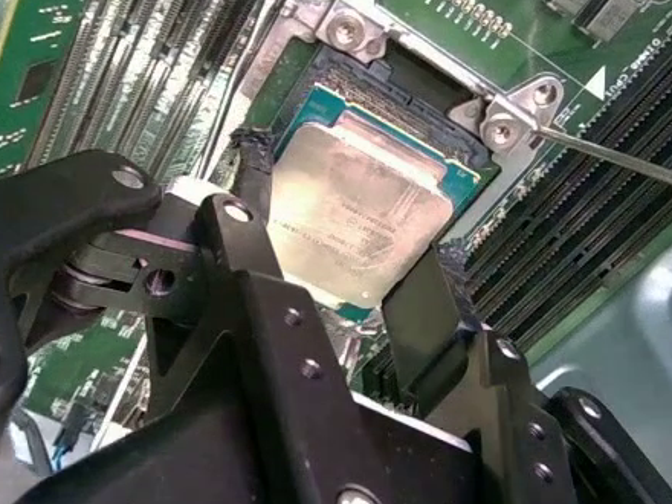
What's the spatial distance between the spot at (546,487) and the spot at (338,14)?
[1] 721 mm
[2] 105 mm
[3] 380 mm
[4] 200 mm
[2]
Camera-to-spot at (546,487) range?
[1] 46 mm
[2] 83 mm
[2]
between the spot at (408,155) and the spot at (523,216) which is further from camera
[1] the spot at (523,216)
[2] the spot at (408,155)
[1]
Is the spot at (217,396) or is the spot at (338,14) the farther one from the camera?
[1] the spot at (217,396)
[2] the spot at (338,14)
[2]
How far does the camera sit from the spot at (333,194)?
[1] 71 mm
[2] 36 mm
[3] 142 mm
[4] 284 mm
[3]
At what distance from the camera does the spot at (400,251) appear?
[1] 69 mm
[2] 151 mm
[2]
